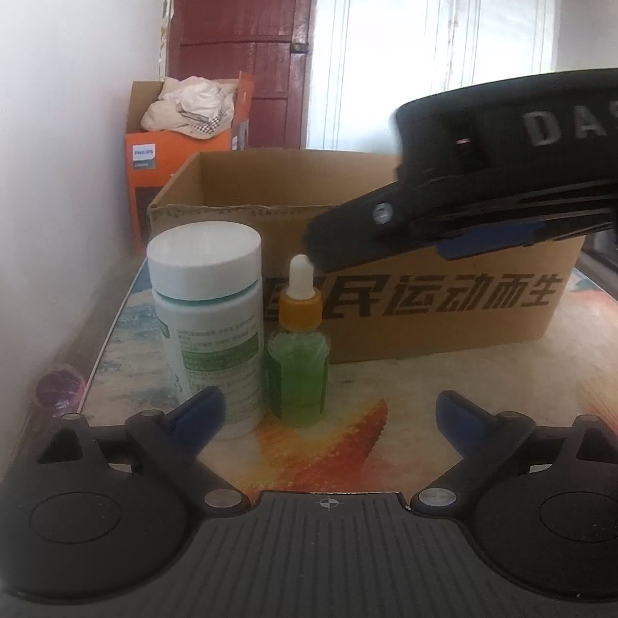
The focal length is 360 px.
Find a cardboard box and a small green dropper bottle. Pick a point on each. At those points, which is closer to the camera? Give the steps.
Cardboard box: at (416, 302), depth ≈ 22.8 cm
Small green dropper bottle: at (298, 351), depth ≈ 17.1 cm
Compare the depths: 17.1 < 22.8
Closer to the camera: small green dropper bottle
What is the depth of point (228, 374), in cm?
15.9
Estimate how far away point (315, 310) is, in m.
0.17
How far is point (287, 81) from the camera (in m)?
1.70
